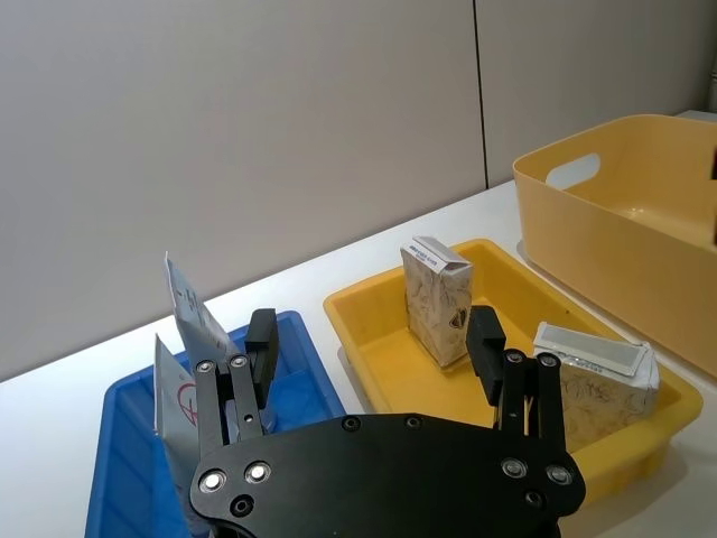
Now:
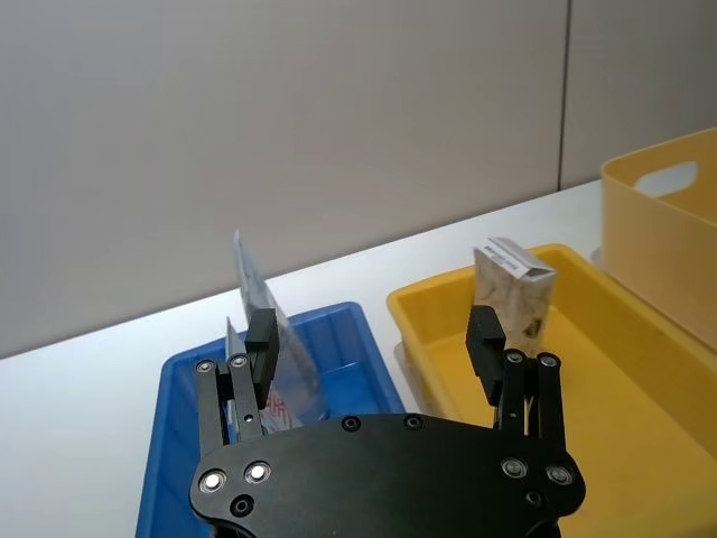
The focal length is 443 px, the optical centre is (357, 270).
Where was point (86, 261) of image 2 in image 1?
[17, 295]
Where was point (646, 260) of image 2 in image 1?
[559, 247]
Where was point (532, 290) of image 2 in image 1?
[452, 283]
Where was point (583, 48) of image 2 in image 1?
[492, 57]
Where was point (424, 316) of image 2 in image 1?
[361, 318]
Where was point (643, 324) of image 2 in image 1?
[555, 305]
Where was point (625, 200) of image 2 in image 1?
[535, 193]
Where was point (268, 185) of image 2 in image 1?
[202, 204]
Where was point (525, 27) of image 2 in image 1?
[437, 40]
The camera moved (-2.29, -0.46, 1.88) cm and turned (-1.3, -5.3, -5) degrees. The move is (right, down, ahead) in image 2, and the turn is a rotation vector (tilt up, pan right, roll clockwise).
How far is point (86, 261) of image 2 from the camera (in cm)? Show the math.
Same point in image 1: (17, 295)
Lens distortion: small
With the camera's turn undone = (17, 295) rotated by (1.3, 5.3, 5) degrees = (78, 258)
Disparity in x = 78 - 86 = -8 px, too small to triangulate
Depth ~ 48.5 cm
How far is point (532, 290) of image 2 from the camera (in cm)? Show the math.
Same point in image 1: (452, 283)
Lens distortion: small
With the camera's turn undone = (452, 283) rotated by (1.3, 5.3, 5) degrees = (495, 283)
Disparity in x = 495 - 532 = -37 px
Pixels from centre = 495 - 357 = 138 px
Depth = (focal length * move right - pixels from centre * move ahead) / disparity = (443 * (-2.29) - 138 * 1.88) / (-37) = (-1014.47 - 259.44) / (-37) = -1273.91 / (-37) = 34.4 cm
